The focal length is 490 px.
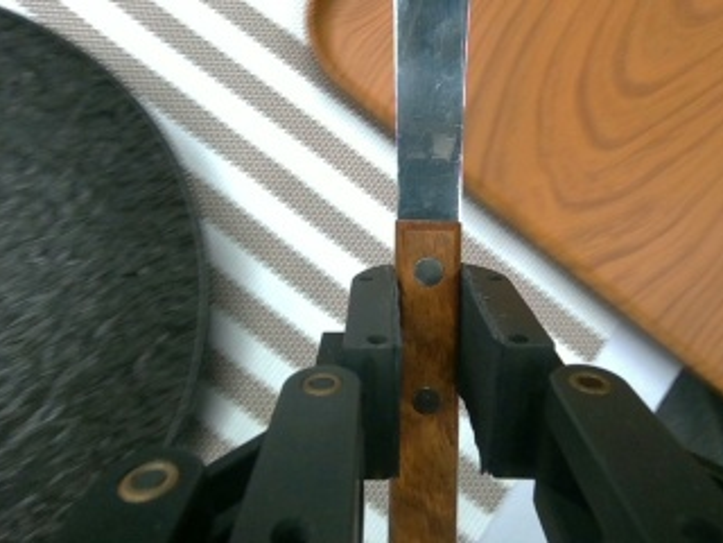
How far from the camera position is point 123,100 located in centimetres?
17.4

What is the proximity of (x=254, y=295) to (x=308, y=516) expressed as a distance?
5.55 inches

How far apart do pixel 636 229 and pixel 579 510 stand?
0.160m

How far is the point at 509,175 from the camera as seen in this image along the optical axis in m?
0.192

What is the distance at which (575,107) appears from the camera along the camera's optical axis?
7.75 inches

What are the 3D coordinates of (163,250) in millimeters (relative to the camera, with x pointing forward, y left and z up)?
(170, 67, 7)

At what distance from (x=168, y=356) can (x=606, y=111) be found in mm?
193

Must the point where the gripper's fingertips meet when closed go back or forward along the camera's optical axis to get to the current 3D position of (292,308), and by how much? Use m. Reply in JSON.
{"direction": "forward", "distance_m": 0.070}

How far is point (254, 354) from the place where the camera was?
18.1 cm

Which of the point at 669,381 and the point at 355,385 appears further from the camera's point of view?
the point at 669,381

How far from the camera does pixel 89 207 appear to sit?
179 millimetres

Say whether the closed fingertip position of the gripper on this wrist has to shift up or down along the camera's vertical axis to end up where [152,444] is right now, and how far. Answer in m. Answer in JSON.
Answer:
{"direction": "down", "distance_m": 0.049}

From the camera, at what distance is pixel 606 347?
0.187 metres

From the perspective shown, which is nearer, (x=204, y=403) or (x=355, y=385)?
(x=355, y=385)

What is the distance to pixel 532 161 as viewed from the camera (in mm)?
193

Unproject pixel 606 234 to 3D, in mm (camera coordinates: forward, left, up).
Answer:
(191, -98, 15)

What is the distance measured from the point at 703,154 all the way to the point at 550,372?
0.183 meters

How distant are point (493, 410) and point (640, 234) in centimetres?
15.4

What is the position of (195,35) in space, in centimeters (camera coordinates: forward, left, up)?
(19.3, 6.4, 9.2)

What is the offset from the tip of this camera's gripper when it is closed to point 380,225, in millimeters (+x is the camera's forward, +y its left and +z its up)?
(77, 8, 25)

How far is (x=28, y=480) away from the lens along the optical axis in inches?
6.43

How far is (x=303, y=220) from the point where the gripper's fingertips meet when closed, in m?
0.088

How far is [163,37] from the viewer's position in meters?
0.192

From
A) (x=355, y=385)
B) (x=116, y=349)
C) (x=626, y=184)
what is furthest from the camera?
(x=626, y=184)

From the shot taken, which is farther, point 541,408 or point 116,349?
point 116,349

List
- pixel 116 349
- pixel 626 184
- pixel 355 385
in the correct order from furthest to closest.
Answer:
pixel 626 184 → pixel 116 349 → pixel 355 385
